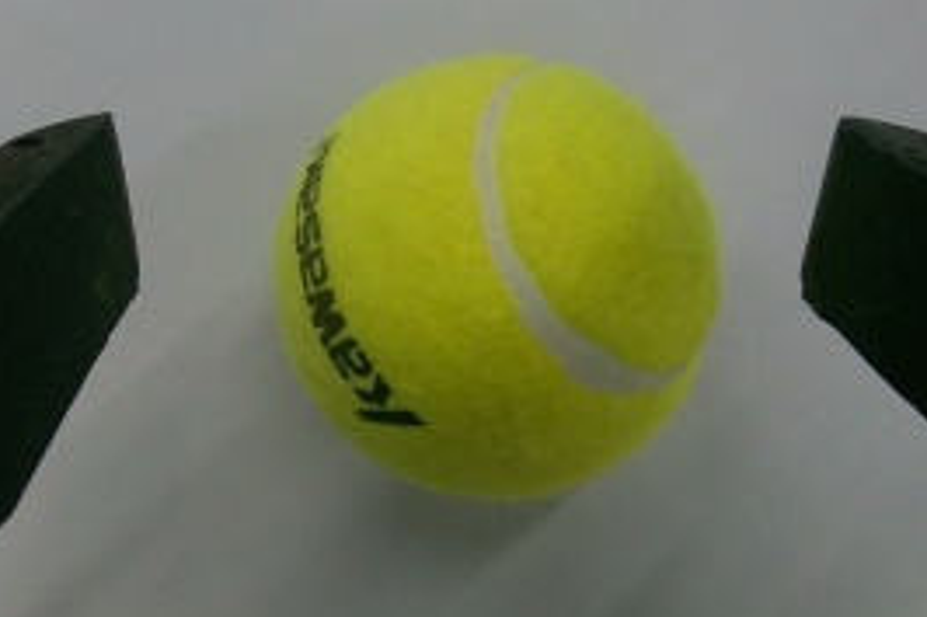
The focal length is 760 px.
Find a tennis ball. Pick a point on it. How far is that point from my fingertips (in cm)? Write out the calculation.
Where the fingertips would meet: pixel (454, 183), depth ≈ 10.8 cm
Tennis ball: pixel (500, 259), depth ≈ 8.8 cm
Ahead = object depth − fingertip depth = 8.8 − 10.8 = -2.0 cm
Right of the fingertips ≈ 0.4 cm
Down from the fingertips ≈ 1.0 cm
Straight-line distance = √(ahead² + right² + down²) = √((-2.0)² + 0.4² + 1.0²) = 2.3 cm
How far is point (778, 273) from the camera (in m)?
0.152
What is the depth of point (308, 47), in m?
0.158
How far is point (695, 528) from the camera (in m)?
0.141
